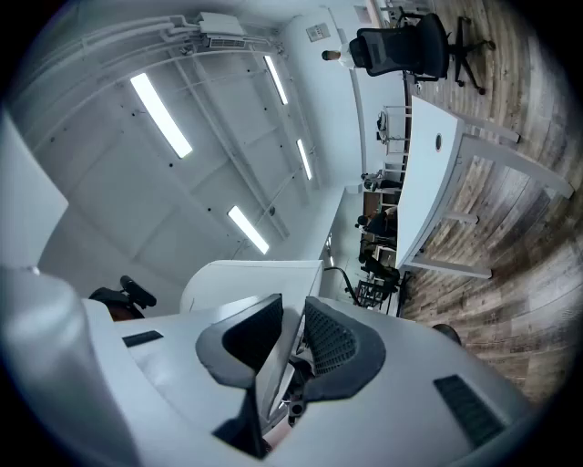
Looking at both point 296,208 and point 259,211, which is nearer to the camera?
point 259,211

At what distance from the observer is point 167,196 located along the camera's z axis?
1716 millimetres

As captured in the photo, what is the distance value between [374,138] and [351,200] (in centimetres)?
263.9

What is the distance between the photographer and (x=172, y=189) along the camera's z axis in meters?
1.763

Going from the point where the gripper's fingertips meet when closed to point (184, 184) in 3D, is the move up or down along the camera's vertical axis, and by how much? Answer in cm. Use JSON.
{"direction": "up", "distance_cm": 81.2}

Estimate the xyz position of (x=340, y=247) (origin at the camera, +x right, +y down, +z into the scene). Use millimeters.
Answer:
(2279, 877, 6485)

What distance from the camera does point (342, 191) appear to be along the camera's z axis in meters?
5.106

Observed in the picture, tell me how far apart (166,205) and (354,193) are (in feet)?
19.251

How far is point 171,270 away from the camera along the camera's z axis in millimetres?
1942

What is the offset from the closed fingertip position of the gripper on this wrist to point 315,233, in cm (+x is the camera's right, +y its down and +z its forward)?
(70.3, 8.2, 417.1)

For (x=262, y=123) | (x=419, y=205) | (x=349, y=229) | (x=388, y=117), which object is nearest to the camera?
(x=419, y=205)

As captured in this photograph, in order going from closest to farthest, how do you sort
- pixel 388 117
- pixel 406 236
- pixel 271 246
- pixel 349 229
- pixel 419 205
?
pixel 419 205 < pixel 406 236 < pixel 388 117 < pixel 271 246 < pixel 349 229

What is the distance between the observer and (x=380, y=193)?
15.581 feet

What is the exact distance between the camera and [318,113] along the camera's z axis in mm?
3418

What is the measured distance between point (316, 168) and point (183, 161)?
4.201 metres

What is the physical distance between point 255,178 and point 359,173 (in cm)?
378.4

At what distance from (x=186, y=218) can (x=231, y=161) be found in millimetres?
1444

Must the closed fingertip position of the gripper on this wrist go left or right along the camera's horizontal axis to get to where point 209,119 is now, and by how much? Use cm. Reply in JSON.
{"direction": "left", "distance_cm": 143.5}

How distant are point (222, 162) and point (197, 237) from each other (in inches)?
60.28

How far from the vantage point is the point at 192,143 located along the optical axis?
5.962ft

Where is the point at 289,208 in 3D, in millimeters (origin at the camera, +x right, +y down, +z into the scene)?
(-140, -700, 4487)

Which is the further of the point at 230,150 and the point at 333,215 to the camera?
the point at 333,215

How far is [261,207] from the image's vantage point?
11.601 feet

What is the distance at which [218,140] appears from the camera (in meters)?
2.174

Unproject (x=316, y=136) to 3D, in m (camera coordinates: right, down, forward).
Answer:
(0.772, -3.125, 4.072)

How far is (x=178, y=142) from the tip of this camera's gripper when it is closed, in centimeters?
193.7

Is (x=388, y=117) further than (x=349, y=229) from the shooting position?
No
